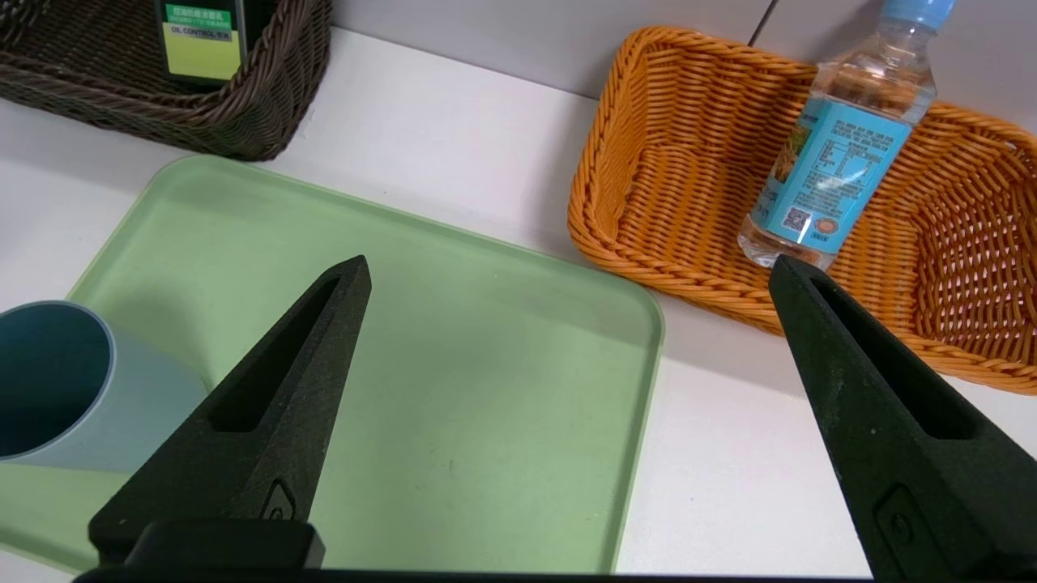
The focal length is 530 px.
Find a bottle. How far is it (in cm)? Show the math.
Location: (872, 90)
Opposite edges: (807, 102), (894, 156)
Apparent span = sqrt((894 - 807)**2 + (156 - 102)**2) = 102 px
Real span ~ 5.9 cm
Distance from the camera = focal length * real span / apparent span = 530 * 5.9 / 102 = 30.7 cm
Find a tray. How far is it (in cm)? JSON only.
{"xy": [476, 476], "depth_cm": 32.3}
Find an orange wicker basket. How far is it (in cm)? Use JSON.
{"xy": [703, 98], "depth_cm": 39.1}
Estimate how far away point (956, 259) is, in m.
0.37
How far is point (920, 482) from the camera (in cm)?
7.0
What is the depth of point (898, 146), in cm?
30.5
